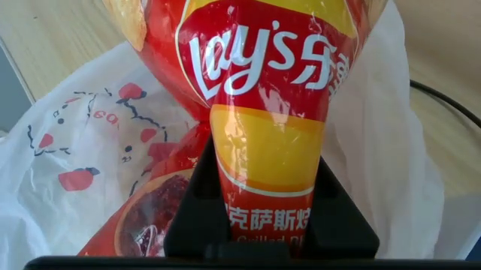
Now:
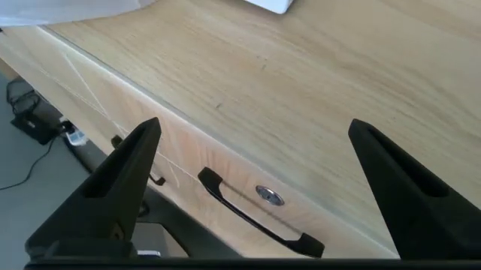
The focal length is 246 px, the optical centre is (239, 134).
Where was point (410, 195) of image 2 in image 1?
on the gripper
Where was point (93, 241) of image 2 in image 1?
on the gripper
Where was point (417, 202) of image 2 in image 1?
on the gripper
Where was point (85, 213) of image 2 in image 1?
on the gripper
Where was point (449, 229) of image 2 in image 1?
on the gripper
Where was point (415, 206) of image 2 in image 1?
on the gripper
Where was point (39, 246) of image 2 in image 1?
on the gripper
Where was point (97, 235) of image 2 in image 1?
on the gripper
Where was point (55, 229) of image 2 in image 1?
on the gripper
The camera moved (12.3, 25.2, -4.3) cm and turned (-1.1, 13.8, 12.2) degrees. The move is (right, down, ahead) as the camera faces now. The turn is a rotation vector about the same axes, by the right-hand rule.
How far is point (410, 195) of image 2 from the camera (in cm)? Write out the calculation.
Match in image 1: it moves with the camera, so can't triangulate
Estimated depth: about 8.0 cm
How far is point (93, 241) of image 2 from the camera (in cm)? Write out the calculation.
Match in image 1: it moves with the camera, so can't triangulate
Estimated depth: about 6.0 cm
